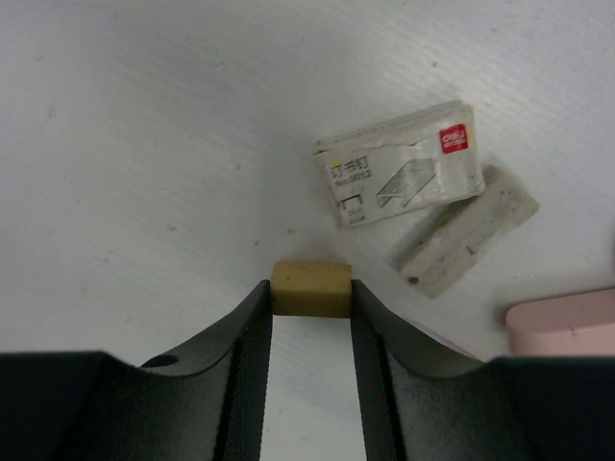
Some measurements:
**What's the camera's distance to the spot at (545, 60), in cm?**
12.5

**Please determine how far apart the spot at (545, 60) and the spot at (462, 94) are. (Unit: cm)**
2.8

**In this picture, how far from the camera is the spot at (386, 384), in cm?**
7.5

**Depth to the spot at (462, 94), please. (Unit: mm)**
130

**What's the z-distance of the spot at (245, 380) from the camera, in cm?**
8.8

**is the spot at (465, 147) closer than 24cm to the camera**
Yep.

